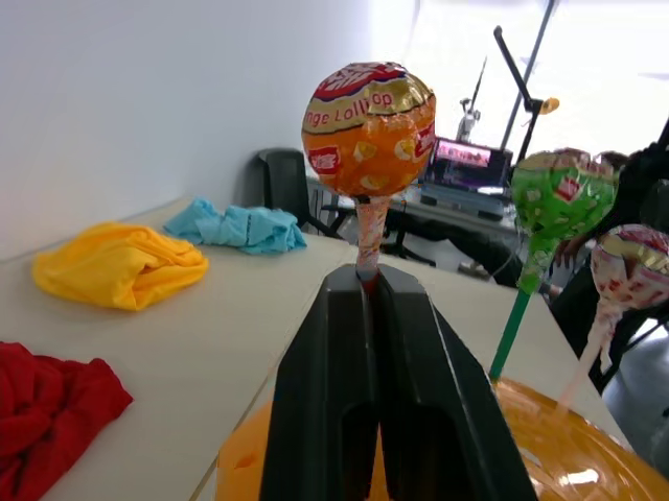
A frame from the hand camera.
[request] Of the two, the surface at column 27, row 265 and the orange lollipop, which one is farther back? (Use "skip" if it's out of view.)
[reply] the surface at column 27, row 265
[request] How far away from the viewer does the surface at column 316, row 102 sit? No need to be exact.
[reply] about 0.10 m
